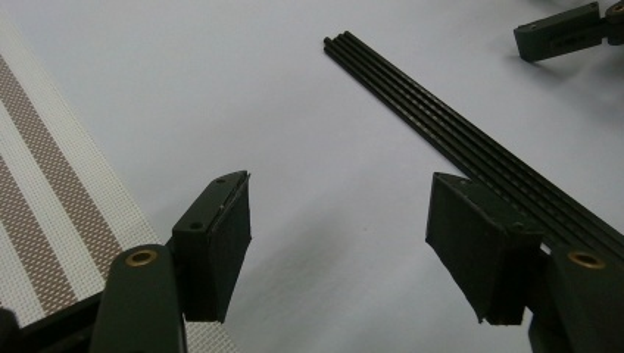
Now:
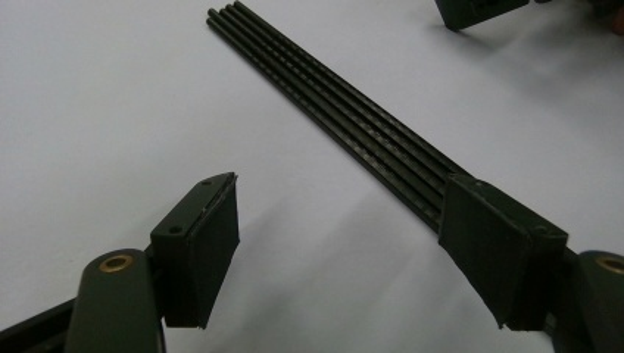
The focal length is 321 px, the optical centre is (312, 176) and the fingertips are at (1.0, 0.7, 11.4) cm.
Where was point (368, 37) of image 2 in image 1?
[454, 63]
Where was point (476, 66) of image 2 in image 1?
[549, 93]
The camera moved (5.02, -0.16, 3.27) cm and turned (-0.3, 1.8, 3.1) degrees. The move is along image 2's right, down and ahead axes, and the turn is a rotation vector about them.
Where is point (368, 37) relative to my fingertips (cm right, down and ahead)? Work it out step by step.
Same point in image 1: (454, 63)
Lens distortion: small
Corrected for the turn = (454, 63) rotated by (0.3, -1.8, -3.1) degrees = (436, 55)
Parallax in x = 436 - 368 = 68 px
Pixels from centre = 436 - 312 = 124 px
Depth = (focal length * move right - pixels from centre * move ahead) / parallax = (321 * 5.02 - 124 * 3.27) / 68 = (1611.42 - 405.48) / 68 = 1205.94 / 68 = 17.7 cm
Right of the camera = (x - centre x) * depth / focal length = (368 - 312) * 17.7 / 321 = 3.1 cm
Down from the camera = (y - centre y) * depth / focal length = (37 - 176) * 17.7 / 321 = -7.7 cm
Offset = (right, down, depth) - fingertips = (3.1, -7.7, 17.7) - (1.0, 0.7, 11.4) = (2.1, -8.4, 6.3) cm
Would the fingertips close on that exact spot? no
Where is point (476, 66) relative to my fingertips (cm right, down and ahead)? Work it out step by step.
Same point in image 1: (549, 93)
Lens distortion: small
Corrected for the turn = (549, 93) rotated by (0.3, -1.8, -3.1) degrees = (529, 81)
Parallax in x = 529 - 476 = 53 px
Pixels from centre = 529 - 312 = 217 px
Depth = (focal length * move right - pixels from centre * move ahead) / parallax = (321 * 5.02 - 217 * 3.27) / 53 = (1611.42 - 709.59) / 53 = 901.83 / 53 = 17.0 cm
Right of the camera = (x - centre x) * depth / focal length = (476 - 312) * 17.0 / 321 = 8.7 cm
Down from the camera = (y - centre y) * depth / focal length = (66 - 176) * 17.0 / 321 = -5.8 cm
Offset = (right, down, depth) - fingertips = (8.7, -5.8, 17.0) - (1.0, 0.7, 11.4) = (7.7, -6.5, 5.6) cm
Would the fingertips close on that exact spot? no
